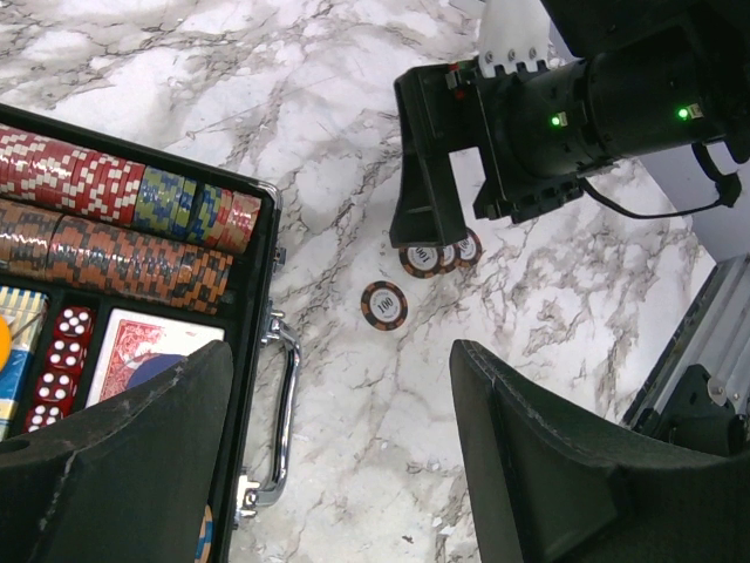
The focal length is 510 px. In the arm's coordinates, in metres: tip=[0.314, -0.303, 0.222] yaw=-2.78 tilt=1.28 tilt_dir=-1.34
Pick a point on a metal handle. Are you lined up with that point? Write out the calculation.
Metal handle: at (258, 495)
Going straight down, the gripper lands at: (218, 427)
Error right in the picture ≈ 0.023 m
Error up in the picture ≈ -0.040 m
Picture right, in the arm's axes = (cos(yaw), sin(yaw)) = (cos(-2.78), sin(-2.78)) = (-0.935, -0.354)
Picture up, in the arm's axes = (-sin(yaw), cos(yaw)) = (0.354, -0.935)
Move = error right × picture right + error up × picture up = 0.023 × (-0.935, -0.354) + (-0.040) × (0.354, -0.935) = (-0.036, 0.029) m
Target = tip + move = (0.314, -0.303) + (-0.036, 0.029) = (0.278, -0.274) m
Length of the move = √((-0.036)² + 0.029²) = 0.046 m
Lined up (within 0.02 m)? 0.046 ≥ 0.02, so no
